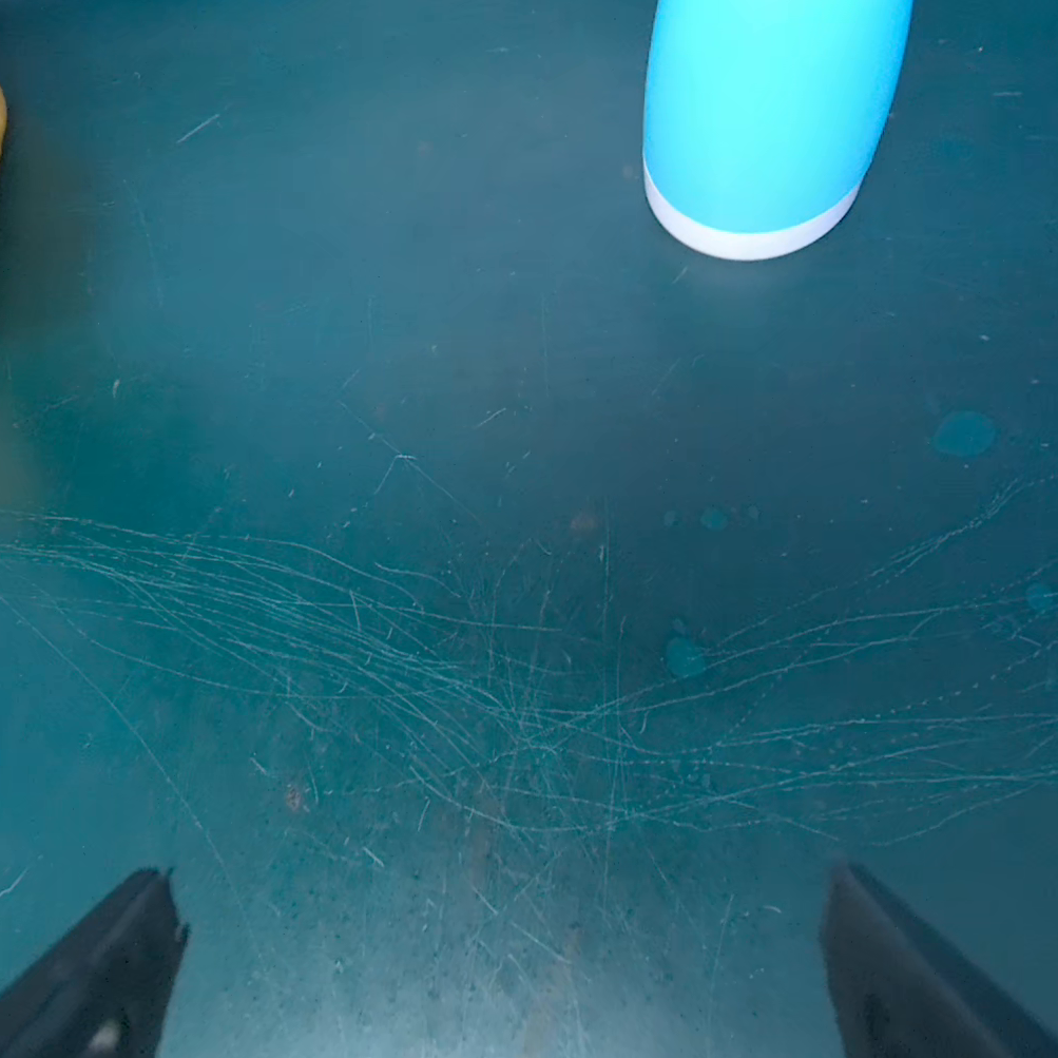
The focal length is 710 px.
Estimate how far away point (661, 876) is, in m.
0.218
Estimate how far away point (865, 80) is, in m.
0.222
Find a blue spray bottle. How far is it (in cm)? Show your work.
Pixel: (775, 88)
Edge pixels: (648, 69), (893, 99)
Span in the image = √((893 − 648)² + (99 − 69)²) = 247 px
Actual span ≈ 8.1 cm
Distance = focal length × actual span / span in the image = 710 × 8.1 / 247 = 23.3 cm
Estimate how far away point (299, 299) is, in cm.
32.0
